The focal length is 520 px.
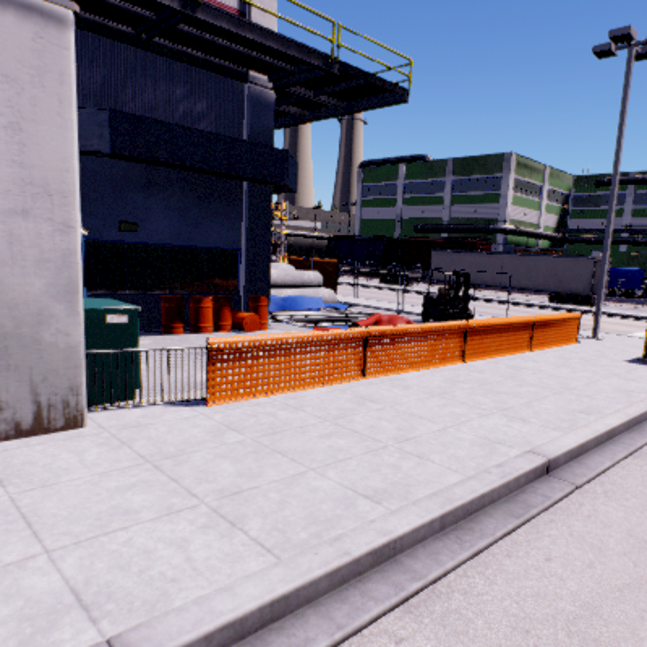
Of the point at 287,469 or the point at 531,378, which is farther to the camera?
the point at 531,378

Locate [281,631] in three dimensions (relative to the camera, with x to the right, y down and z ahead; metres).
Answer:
(-0.27, 2.11, 3.53)

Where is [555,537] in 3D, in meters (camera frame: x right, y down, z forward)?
(2.31, 2.13, 4.79)

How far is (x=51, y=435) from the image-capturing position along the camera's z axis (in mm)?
6758

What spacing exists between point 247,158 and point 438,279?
32.5 metres

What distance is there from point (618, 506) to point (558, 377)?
19.5 ft

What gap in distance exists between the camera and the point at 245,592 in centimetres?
362

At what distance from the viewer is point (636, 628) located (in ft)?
11.5

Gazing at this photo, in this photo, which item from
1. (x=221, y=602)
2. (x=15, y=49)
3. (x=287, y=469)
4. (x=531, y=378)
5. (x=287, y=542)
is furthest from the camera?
(x=531, y=378)

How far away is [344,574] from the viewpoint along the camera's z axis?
4000 mm

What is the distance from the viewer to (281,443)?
259 inches

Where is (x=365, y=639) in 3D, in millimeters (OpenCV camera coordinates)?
(306, 2208, 3515)

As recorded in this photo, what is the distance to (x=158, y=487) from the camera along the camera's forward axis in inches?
210

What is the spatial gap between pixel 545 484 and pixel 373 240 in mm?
61641

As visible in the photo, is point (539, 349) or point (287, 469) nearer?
point (287, 469)

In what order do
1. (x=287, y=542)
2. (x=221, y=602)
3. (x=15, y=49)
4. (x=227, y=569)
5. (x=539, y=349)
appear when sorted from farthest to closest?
(x=539, y=349)
(x=15, y=49)
(x=287, y=542)
(x=227, y=569)
(x=221, y=602)

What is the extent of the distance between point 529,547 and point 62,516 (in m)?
4.19

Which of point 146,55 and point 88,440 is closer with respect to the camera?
point 88,440

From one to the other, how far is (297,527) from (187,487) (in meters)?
1.38

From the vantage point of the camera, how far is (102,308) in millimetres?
7824

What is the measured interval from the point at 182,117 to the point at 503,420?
12.8 meters

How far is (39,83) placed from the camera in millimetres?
6335

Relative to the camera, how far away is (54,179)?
6.52 metres
